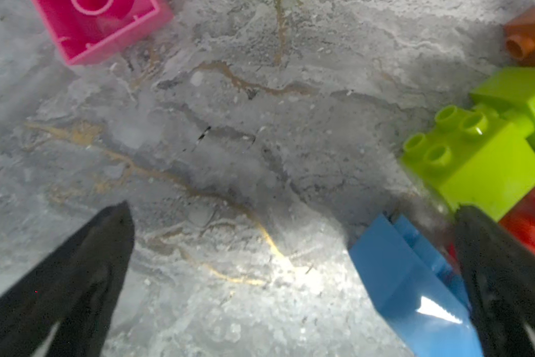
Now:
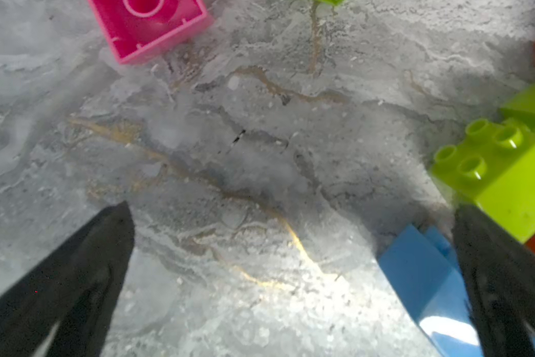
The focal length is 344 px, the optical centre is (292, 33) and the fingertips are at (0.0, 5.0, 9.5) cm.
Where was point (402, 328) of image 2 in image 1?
[375, 317]
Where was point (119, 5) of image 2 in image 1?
[67, 3]
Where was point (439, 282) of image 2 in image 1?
[406, 270]
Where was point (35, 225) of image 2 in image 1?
out of view
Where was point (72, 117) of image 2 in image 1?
[29, 121]
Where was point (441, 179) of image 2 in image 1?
[411, 167]
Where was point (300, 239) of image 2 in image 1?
[270, 234]
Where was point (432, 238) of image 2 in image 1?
[401, 227]
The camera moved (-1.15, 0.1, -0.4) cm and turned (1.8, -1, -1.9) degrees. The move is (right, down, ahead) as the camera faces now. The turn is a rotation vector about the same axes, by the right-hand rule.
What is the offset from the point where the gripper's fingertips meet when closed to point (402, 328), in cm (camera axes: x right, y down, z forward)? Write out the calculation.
Match in image 1: (375, 317)
Lens distortion: small
With the camera's turn undone = (375, 317) rotated by (-1.8, 1, 1.9) degrees = (374, 340)
Disparity in x = 374 − 402 = -28 px
Pixels from centre = 374 − 292 = 82 px
Depth = (focal length × move right − pixels from centre × move ahead) ÷ disparity = (344 × (-1.15) − 82 × (-0.4)) ÷ (-28) = (-395.6 − (-32.8)) ÷ (-28) = -362.8 ÷ (-28) = 13.0 cm
Right of the camera ≈ 4.2 cm
Down from the camera ≈ 10.5 cm
Offset = (right, down, depth) − fingertips = (4.2, 10.5, 13.0) − (0.0, 5.0, 9.5) = (4.2, 5.5, 3.5) cm
Would the fingertips close on that exact spot? no
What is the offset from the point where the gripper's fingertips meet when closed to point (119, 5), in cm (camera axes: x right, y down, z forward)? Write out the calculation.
Match in image 1: (67, 3)
Lens distortion: small
With the camera's turn undone = (67, 3) rotated by (-1.8, 1, 1.9) degrees = (77, 7)
Disparity in x = 77 − 119 = -42 px
Pixels from centre = 77 − 292 = -215 px
Depth = (focal length × move right − pixels from centre × move ahead) ÷ disparity = (344 × (-1.15) − (-215) × (-0.4)) ÷ (-42) = (-395.6 − 86) ÷ (-42) = -481.6 ÷ (-42) = 11.5 cm
Right of the camera = (x − centre x) × depth ÷ focal length = (119 − 292) × 11.5 ÷ 344 = -5.8 cm
Down from the camera = (y − centre y) × depth ÷ focal length = (5 − 33) × 11.5 ÷ 344 = -0.9 cm
Offset = (right, down, depth) − fingertips = (-5.8, -0.9, 11.5) − (0.0, 5.0, 9.5) = (-5.8, -5.9, 2.0) cm
Would the fingertips close on that exact spot? no
